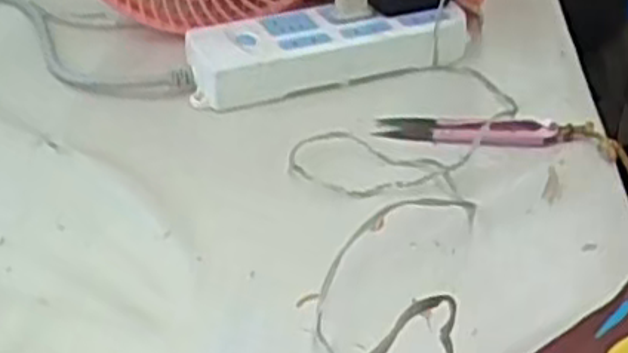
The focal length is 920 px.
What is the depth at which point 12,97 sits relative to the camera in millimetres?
600

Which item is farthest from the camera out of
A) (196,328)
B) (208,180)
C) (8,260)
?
(208,180)

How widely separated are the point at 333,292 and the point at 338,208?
0.318 ft

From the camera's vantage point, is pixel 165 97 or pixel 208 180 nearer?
pixel 208 180

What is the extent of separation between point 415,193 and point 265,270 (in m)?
0.096

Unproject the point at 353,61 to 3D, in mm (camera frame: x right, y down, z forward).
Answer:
(25, -73, 589)

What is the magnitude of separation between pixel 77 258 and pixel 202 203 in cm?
7.0

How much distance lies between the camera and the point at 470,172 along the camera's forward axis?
48.2 cm

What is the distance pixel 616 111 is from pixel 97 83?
1.945 feet

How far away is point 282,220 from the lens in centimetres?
46.8

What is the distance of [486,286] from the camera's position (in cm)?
41.3

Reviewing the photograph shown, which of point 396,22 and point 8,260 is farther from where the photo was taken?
point 396,22

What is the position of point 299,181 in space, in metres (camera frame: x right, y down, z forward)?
(-0.008, 0.003, 0.495)

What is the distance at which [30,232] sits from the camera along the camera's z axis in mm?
466

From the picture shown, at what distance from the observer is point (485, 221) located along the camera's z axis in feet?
1.461

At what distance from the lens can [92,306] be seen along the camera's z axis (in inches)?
16.26

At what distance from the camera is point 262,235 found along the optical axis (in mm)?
458

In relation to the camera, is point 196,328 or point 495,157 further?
point 495,157

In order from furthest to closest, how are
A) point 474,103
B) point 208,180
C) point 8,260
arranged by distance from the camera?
point 474,103
point 208,180
point 8,260

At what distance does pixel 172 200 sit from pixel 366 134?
0.411 ft

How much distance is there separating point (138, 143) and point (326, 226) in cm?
13.7

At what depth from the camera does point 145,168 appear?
1.678 ft

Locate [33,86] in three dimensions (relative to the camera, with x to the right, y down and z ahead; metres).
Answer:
(-0.186, -0.059, 0.611)
